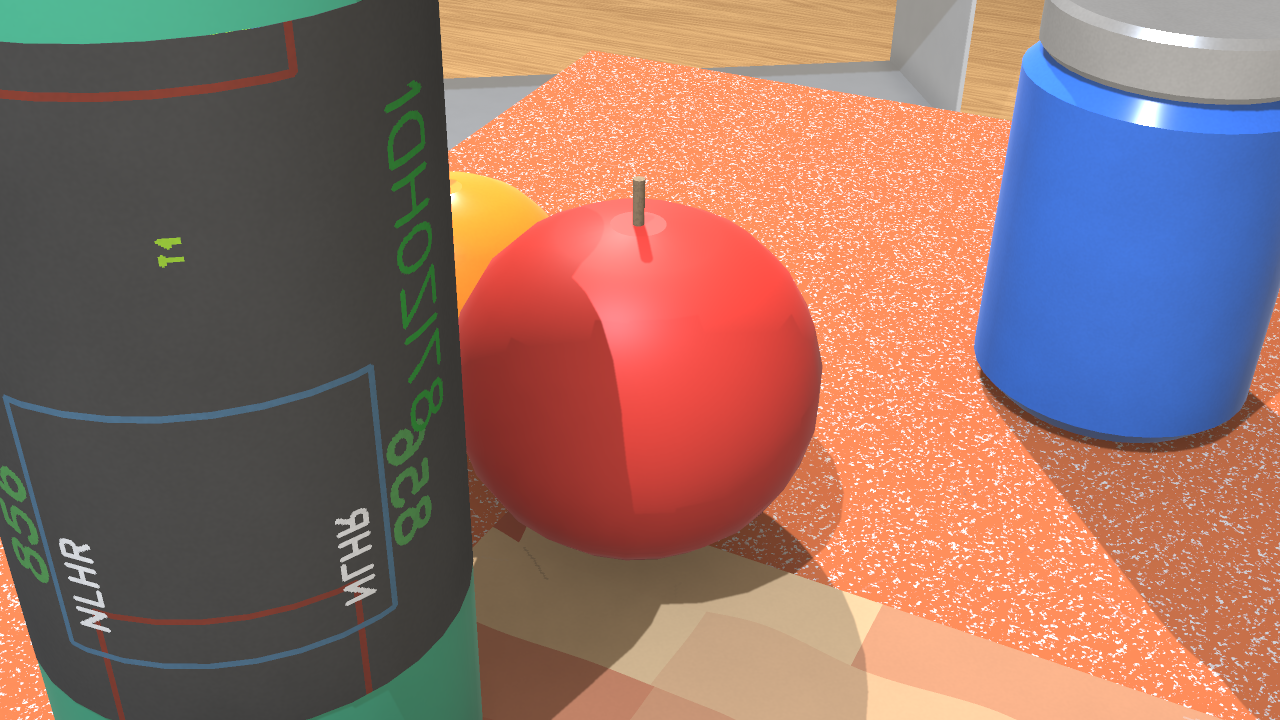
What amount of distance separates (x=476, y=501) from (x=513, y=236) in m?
0.065

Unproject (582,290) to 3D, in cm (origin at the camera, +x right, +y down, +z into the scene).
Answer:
(-1.1, -1.4, 27.1)

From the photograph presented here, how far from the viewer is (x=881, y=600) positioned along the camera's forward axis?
0.993ft

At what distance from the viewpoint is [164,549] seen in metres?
0.192

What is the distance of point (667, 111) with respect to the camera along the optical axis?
543 mm

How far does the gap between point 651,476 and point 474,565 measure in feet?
0.195

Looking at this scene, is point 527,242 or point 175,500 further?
point 527,242

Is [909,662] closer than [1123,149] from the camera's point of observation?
Yes

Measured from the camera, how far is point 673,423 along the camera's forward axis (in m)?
0.266

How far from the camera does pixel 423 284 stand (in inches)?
7.81

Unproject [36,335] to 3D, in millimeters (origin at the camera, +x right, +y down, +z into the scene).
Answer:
(-77, -3, 176)

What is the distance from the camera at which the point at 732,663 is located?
283mm

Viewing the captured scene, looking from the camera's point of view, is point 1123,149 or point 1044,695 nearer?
point 1044,695

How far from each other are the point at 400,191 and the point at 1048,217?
7.76 inches

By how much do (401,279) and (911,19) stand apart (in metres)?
1.739

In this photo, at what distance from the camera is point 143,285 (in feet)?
0.559

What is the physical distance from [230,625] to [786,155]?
347mm

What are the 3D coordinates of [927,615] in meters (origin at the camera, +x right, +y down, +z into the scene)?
(0.063, 0.056, 0.299)

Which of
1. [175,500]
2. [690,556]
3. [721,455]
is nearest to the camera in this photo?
[175,500]

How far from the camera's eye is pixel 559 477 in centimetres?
27.3

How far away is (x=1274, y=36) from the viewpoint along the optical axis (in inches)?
11.76

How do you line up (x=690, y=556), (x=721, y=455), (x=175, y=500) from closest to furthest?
(x=175, y=500)
(x=721, y=455)
(x=690, y=556)

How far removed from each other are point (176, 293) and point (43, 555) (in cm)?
5.5
